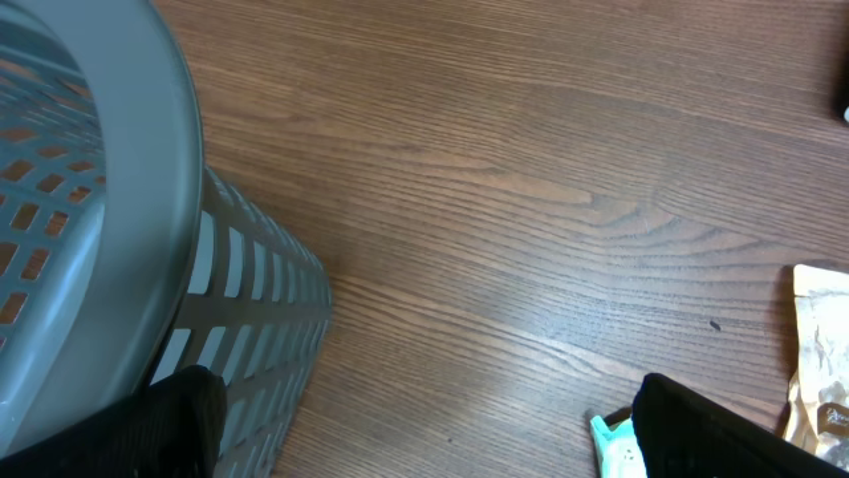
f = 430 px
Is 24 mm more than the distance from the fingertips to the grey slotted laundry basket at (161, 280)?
No.
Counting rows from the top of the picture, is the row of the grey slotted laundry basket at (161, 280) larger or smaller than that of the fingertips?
Smaller.
